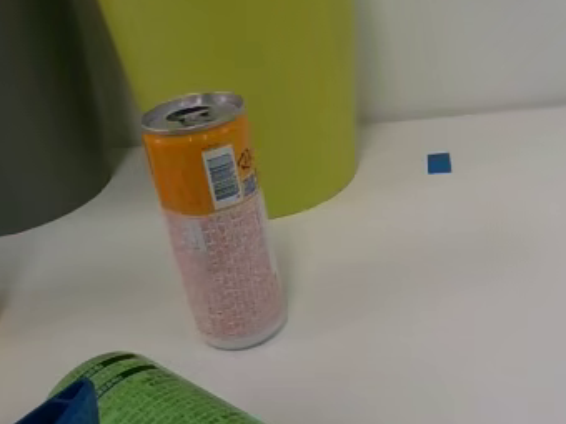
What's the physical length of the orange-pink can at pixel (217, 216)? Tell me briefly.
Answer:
Measured along its longest side, the orange-pink can at pixel (217, 216) is about 0.138 m.
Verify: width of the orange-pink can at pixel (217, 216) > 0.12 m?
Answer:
nope
